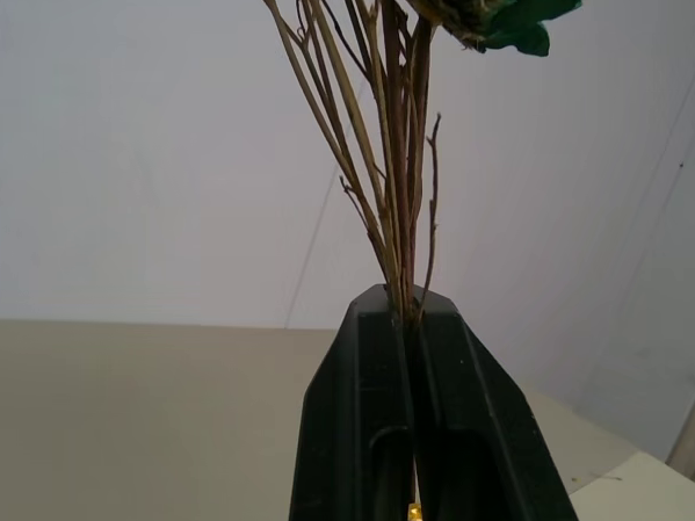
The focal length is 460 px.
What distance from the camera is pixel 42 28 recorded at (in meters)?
0.370

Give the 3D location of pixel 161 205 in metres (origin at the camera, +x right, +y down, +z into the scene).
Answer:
(-0.195, -0.057, 0.481)

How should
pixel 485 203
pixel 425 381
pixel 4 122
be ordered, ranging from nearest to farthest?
pixel 425 381 → pixel 4 122 → pixel 485 203

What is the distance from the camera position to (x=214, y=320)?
0.567 meters

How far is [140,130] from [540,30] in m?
0.443

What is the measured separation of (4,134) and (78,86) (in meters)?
0.072

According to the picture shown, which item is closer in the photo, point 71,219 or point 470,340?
point 470,340

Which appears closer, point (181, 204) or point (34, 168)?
point (34, 168)

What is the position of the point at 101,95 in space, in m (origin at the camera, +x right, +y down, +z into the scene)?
(-0.223, -0.149, 0.412)

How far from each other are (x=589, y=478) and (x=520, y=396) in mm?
603

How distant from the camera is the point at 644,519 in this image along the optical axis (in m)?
0.494

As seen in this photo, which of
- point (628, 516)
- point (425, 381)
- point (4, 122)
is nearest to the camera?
point (425, 381)

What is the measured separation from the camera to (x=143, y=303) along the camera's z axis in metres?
0.498

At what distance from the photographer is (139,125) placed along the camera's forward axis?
1.450 ft

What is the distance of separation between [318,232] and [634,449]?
576 millimetres

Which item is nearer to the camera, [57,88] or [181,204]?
[57,88]

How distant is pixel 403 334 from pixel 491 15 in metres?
0.054

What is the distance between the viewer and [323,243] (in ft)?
2.131

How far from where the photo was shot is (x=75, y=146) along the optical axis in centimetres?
41.3

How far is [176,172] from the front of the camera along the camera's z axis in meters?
0.479

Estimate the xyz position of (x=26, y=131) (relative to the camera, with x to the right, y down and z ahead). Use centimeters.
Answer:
(-27.2, -10.9, 38.5)

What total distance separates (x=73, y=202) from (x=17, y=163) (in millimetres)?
54

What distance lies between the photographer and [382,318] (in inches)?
2.96
